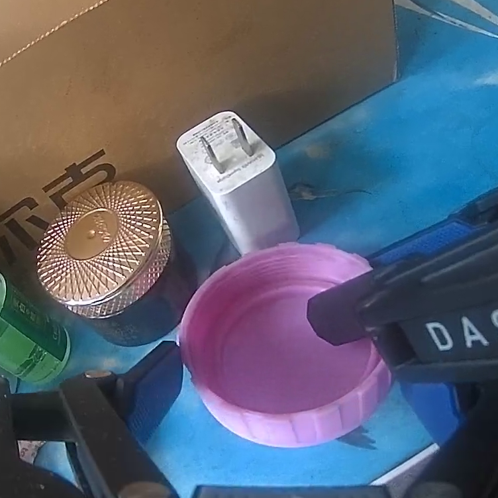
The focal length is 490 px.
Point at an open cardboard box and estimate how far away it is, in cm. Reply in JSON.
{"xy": [128, 49], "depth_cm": 17.0}
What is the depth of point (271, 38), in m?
0.20
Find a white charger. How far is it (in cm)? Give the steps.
Location: (237, 181)
Edge pixels: (210, 204), (278, 164)
Size in the image = sqrt((278 - 210)**2 + (204 - 164)**2) = 79 px
Real size ~ 2.8 cm
Depth = focal length * real size / size in the image = 490 * 2.8 / 79 = 17.4 cm
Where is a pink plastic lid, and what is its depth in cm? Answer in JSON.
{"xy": [287, 353], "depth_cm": 15.0}
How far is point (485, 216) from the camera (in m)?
0.14
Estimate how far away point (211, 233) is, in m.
0.22
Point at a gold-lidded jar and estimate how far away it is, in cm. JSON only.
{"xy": [104, 259], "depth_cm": 16.8}
